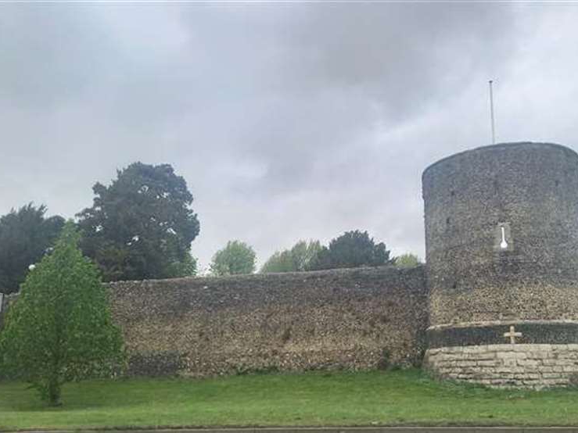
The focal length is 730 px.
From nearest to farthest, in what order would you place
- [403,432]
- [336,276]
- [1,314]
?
[403,432] → [336,276] → [1,314]

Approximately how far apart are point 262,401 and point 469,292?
689 centimetres

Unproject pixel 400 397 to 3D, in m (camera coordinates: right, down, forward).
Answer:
(3.14, 5.09, 20.38)

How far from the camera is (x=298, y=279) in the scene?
2774 cm

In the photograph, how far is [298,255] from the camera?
76.1 metres

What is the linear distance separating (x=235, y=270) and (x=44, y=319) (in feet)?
169

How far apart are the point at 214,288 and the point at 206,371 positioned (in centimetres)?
326

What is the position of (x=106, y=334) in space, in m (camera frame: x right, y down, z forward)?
(-5.83, 3.80, 23.77)

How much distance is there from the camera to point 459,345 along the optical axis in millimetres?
21599

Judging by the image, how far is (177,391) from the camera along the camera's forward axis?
25.1 m

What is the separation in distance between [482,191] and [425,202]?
8.15 ft

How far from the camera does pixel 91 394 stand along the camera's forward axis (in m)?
25.7

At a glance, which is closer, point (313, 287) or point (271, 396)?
point (271, 396)

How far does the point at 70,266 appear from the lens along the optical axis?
24.0m

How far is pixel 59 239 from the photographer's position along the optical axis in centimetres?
2467

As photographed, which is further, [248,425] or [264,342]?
[264,342]

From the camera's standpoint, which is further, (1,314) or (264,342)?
(1,314)

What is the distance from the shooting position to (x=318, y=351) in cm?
2654

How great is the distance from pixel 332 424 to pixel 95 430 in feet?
14.6

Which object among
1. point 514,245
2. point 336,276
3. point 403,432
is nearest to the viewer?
point 403,432

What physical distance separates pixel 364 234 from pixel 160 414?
38.6 metres

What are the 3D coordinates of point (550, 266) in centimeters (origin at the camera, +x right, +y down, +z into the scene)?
(767, 148, 2108)

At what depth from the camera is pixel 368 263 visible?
169ft
